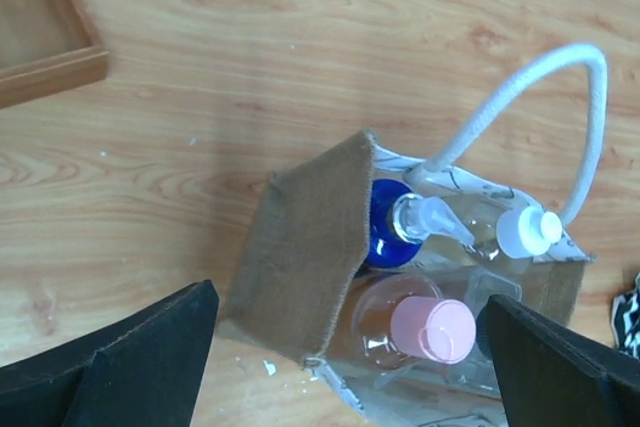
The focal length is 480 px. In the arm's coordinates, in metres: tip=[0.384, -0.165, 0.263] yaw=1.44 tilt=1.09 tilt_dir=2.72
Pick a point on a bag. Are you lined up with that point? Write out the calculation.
Bag: at (302, 257)
Going straight down, the gripper lands at: (200, 298)
Error right in the picture ≈ 0.050 m
Error up in the picture ≈ 0.029 m
Picture right, in the arm's axes = (cos(yaw), sin(yaw)) = (cos(1.44), sin(1.44)) = (0.130, 0.991)
Picture up, in the arm's axes = (-sin(yaw), cos(yaw)) = (-0.991, 0.130)
Move = error right · picture right + error up · picture up = 0.050 · (0.130, 0.991) + 0.029 · (-0.991, 0.130) = (-0.022, 0.053) m
Target = tip + move = (0.384, -0.165) + (-0.022, 0.053) = (0.362, -0.112) m
Distance to move = √((-0.022)² + 0.053²) = 0.057 m
Lined up (within 0.02 m)? 0.057 ≥ 0.02, so no
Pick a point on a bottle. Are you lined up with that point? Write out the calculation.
Bottle: at (399, 324)
Going straight down, the gripper lands at: (200, 298)
Error right in the picture ≈ 0.064 m
Error up in the picture ≈ -0.011 m
Picture right, in the arm's axes = (cos(yaw), sin(yaw)) = (cos(1.44), sin(1.44)) = (0.130, 0.991)
Picture up, in the arm's axes = (-sin(yaw), cos(yaw)) = (-0.991, 0.130)
Move = error right · picture right + error up · picture up = 0.064 · (0.130, 0.991) + (-0.011) · (-0.991, 0.130) = (0.019, 0.062) m
Target = tip + move = (0.384, -0.165) + (0.019, 0.062) = (0.403, -0.103) m
Distance to move = √(0.019² + 0.062²) = 0.065 m
Lined up (within 0.02 m)? 0.065 ≥ 0.02, so no
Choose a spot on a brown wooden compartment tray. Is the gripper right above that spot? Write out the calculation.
Brown wooden compartment tray: at (27, 44)
Going straight down, the gripper lands at: (200, 298)
Error right in the picture ≈ -0.128 m
Error up in the picture ≈ 0.168 m
Picture right, in the arm's axes = (cos(yaw), sin(yaw)) = (cos(1.44), sin(1.44)) = (0.130, 0.991)
Picture up, in the arm's axes = (-sin(yaw), cos(yaw)) = (-0.991, 0.130)
Move = error right · picture right + error up · picture up = -0.128 · (0.130, 0.991) + 0.168 · (-0.991, 0.130) = (-0.183, -0.105) m
Target = tip + move = (0.384, -0.165) + (-0.183, -0.105) = (0.201, -0.270) m
Distance to move = √((-0.183)² + (-0.105)²) = 0.211 m
Lined up (within 0.02 m)? 0.211 ≥ 0.02, so no
